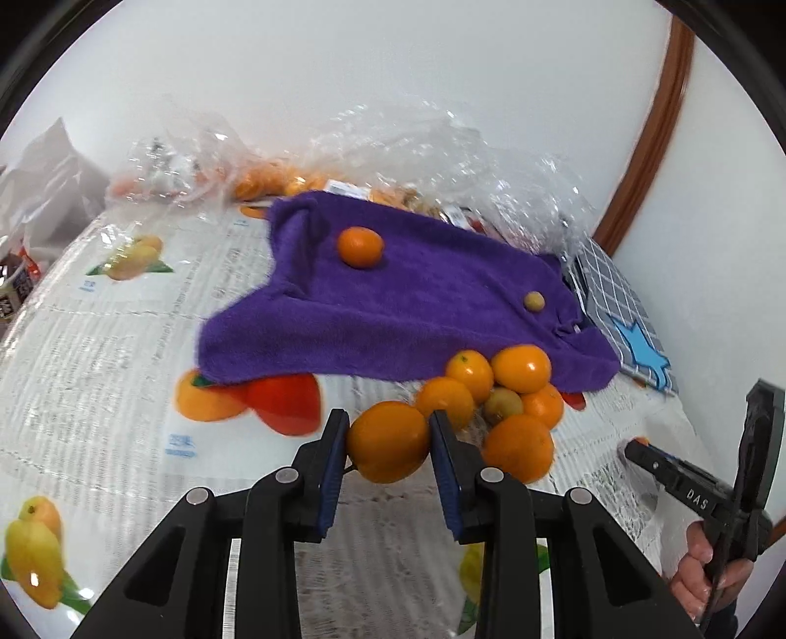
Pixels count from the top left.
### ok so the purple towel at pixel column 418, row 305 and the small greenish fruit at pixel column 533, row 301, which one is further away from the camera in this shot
I'd go with the small greenish fruit.

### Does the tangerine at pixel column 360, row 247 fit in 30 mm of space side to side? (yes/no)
No

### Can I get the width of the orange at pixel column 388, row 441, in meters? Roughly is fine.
0.03 m, roughly.

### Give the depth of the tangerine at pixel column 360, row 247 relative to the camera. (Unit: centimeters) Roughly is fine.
Maybe 25 cm.

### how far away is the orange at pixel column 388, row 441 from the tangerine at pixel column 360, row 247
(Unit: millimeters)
About 187 mm.

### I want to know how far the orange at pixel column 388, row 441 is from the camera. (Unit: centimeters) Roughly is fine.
Approximately 10 cm.

